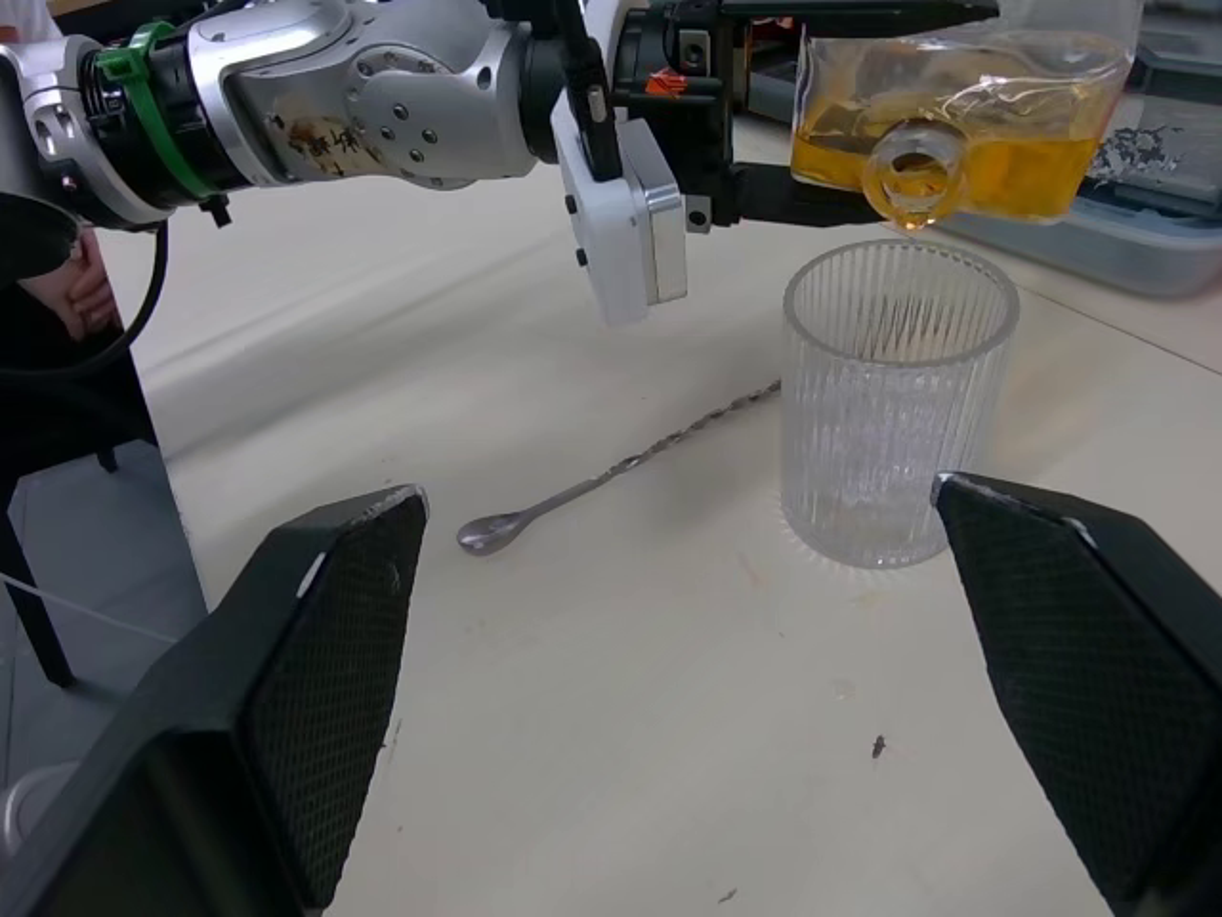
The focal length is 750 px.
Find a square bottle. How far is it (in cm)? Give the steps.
Position in the image: (955, 125)
Edges: (793, 134), (1109, 114)
Span in pixels = √((1109 − 793)² + (134 − 114)²) = 317 px
True span ≈ 8.6 cm
Depth = focal length × true span / span in pixels = 750 × 8.6 / 317 = 20.3 cm
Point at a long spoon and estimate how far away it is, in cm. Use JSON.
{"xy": [621, 470], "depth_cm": 31.4}
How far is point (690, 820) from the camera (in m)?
0.213
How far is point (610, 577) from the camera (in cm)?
27.7
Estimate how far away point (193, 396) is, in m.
0.385
